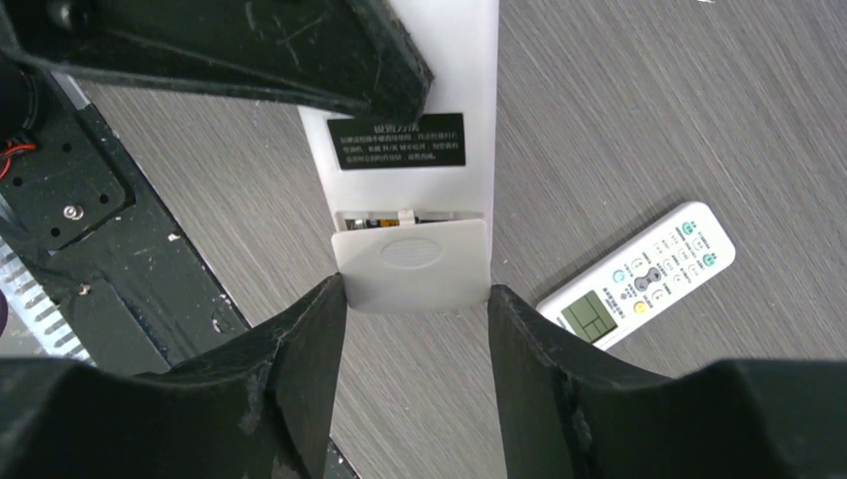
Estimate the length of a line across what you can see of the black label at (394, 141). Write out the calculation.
Physical span: about 3.6 cm
Endpoints: (333, 144), (463, 139)
Span in pixels = sqrt((463 - 333)^2 + (144 - 139)^2) = 130 px
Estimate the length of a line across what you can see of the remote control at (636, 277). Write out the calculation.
Physical span: about 4.9 cm
Endpoints: (617, 250), (659, 311)
Span in pixels = sqrt((659 - 617)^2 + (311 - 250)^2) = 74 px
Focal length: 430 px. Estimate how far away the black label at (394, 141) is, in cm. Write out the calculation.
Depth = focal length * physical span / span in pixels = 430 * 3.6 / 130 = 11.9 cm
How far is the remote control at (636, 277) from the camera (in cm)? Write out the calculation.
Depth = focal length * physical span / span in pixels = 430 * 4.9 / 74 = 28.5 cm
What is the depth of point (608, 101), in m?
0.29
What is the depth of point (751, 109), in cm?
29.0
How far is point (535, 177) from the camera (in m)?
0.29
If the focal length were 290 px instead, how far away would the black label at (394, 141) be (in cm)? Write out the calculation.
Depth = focal length * physical span / span in pixels = 290 * 3.6 / 130 = 8.0 cm
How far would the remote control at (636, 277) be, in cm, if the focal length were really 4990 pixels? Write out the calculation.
Depth = focal length * physical span / span in pixels = 4990 * 4.9 / 74 = 330.4 cm
